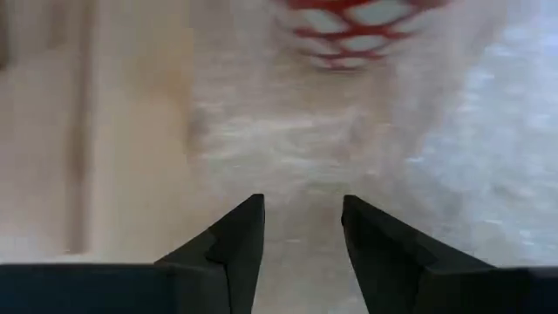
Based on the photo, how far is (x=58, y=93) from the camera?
0.428ft

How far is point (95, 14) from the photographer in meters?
0.138

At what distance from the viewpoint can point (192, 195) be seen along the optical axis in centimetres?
12.0

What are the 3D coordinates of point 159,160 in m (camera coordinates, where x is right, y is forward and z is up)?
(-0.054, 0.123, 0.000)

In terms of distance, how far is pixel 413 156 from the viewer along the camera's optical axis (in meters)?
0.121

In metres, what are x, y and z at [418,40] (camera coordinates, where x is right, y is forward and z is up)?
(0.064, 0.131, 0.056)

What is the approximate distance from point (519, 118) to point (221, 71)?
13.5 cm

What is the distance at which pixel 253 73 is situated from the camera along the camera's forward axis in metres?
0.130

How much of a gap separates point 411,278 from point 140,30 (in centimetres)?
15.1

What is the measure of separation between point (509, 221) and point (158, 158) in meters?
0.151

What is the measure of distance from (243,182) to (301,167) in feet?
0.084

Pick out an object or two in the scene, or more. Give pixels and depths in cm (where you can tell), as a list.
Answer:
- wrap (288, 131): 12.5 cm
- mug (353, 27)

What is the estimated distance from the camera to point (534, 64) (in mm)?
127

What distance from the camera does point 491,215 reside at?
0.116m

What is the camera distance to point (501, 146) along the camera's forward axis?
121 mm
